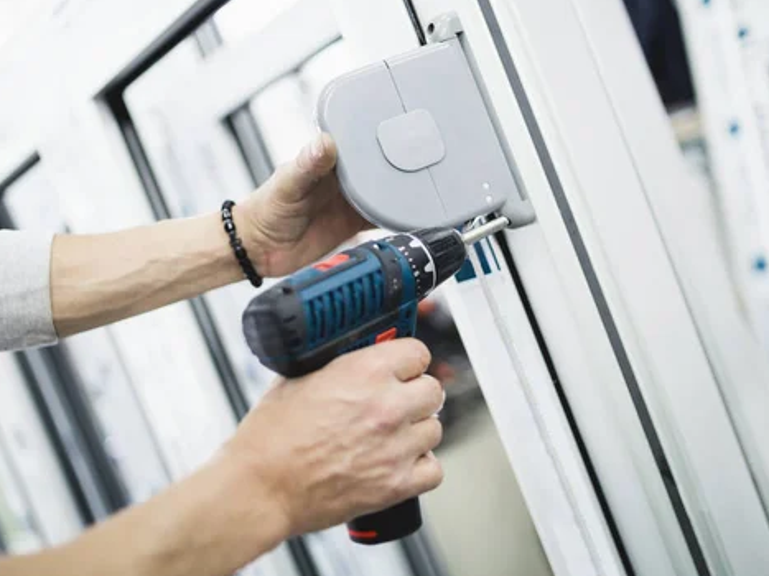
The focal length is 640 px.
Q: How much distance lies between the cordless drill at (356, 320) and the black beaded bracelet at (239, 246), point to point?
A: 18.1 centimetres.
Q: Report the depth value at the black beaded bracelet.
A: 51.2 centimetres.
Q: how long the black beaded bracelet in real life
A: 7.2 centimetres.
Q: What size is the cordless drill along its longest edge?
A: 16.8 centimetres.
